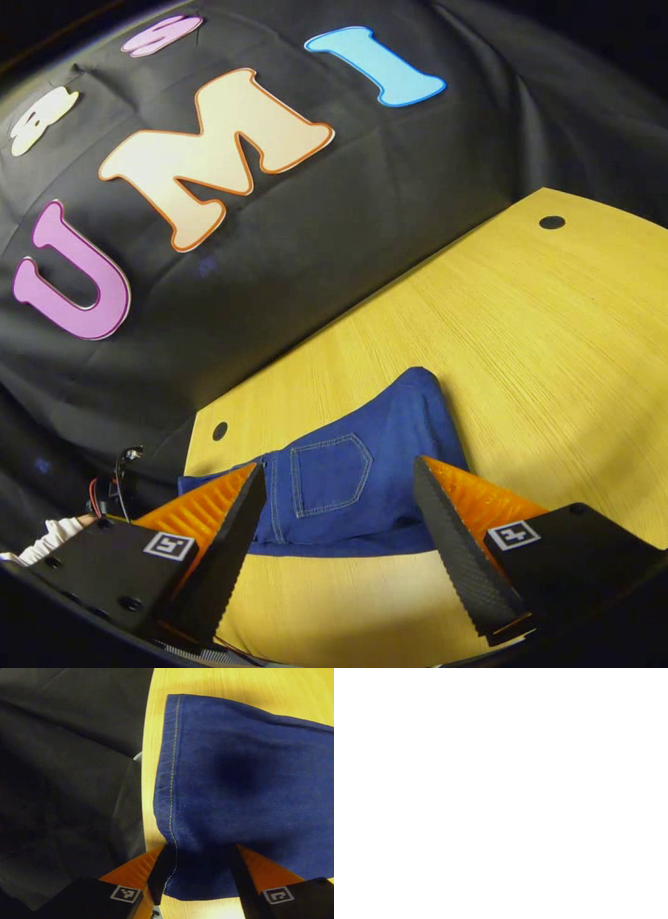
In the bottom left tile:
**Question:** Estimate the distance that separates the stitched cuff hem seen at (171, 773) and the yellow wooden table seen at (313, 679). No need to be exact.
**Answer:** 26cm.

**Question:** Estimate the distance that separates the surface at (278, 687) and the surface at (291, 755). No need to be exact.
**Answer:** 11cm.

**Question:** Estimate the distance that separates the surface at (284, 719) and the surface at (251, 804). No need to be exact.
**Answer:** 11cm.

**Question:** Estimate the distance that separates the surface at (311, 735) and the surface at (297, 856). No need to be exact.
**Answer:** 14cm.

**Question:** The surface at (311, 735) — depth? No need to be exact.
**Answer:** 12cm.

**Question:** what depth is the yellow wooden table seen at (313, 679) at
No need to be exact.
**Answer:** 12cm.

